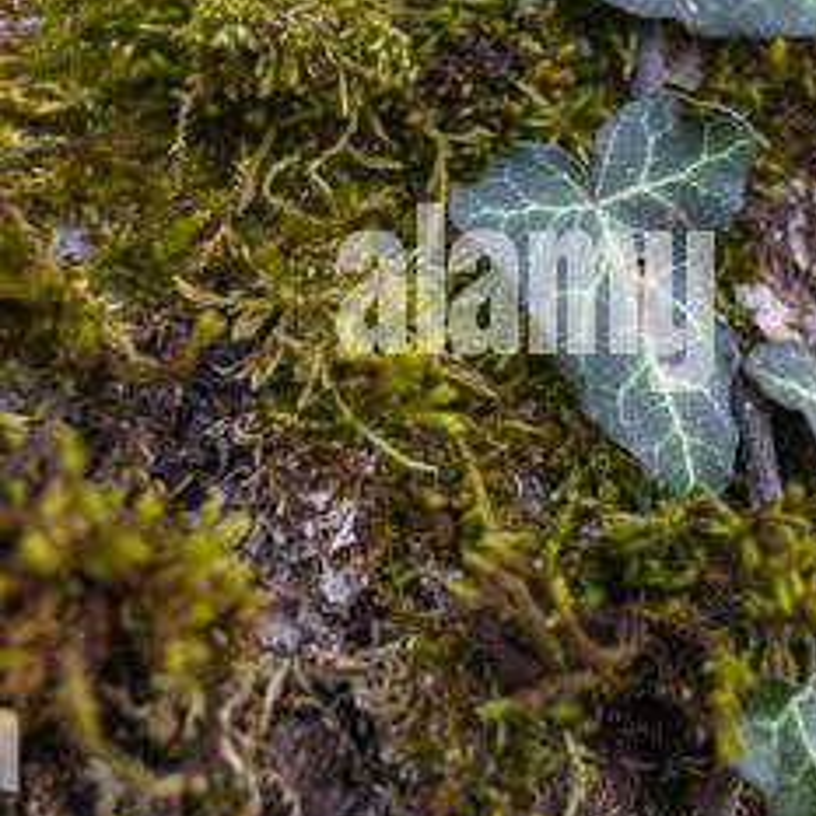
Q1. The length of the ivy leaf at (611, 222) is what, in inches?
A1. 1.9 inches.

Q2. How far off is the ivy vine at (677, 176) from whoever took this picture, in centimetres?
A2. 29.9 centimetres.

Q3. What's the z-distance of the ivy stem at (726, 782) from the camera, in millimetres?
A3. 276 millimetres.

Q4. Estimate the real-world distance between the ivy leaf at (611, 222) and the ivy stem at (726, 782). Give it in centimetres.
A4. 7.3 centimetres.

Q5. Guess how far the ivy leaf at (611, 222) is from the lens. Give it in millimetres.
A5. 294 millimetres.

